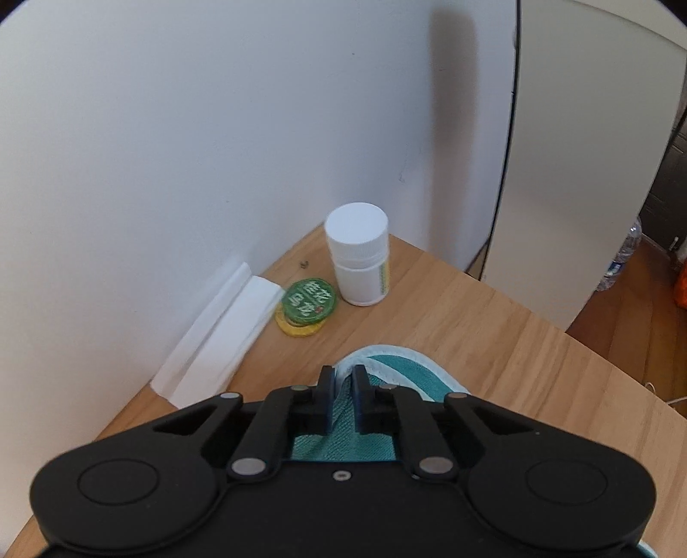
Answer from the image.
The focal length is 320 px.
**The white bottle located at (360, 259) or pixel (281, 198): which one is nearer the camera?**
the white bottle located at (360, 259)

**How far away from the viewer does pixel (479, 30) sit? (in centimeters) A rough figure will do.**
around 35 centimetres

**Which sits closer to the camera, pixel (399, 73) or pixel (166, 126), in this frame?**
pixel (166, 126)

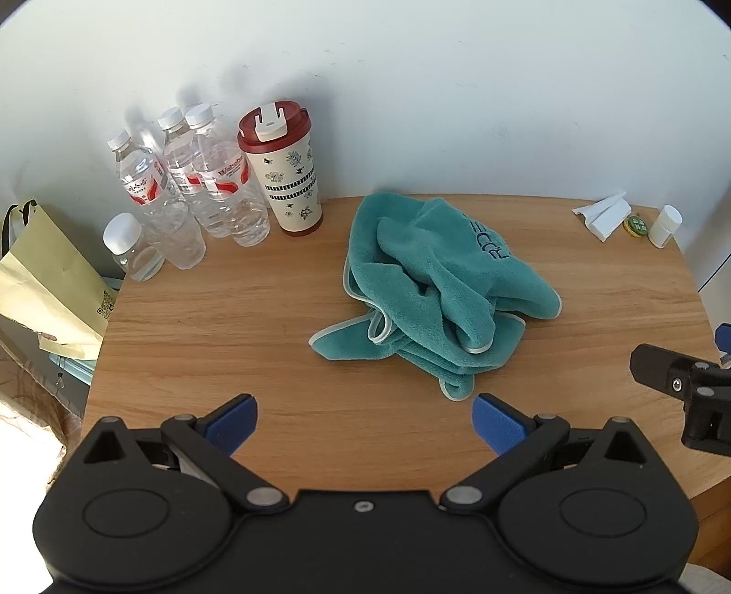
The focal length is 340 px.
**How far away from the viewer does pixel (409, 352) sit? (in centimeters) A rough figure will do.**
around 37 centimetres

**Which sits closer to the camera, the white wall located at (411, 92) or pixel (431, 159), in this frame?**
the white wall located at (411, 92)

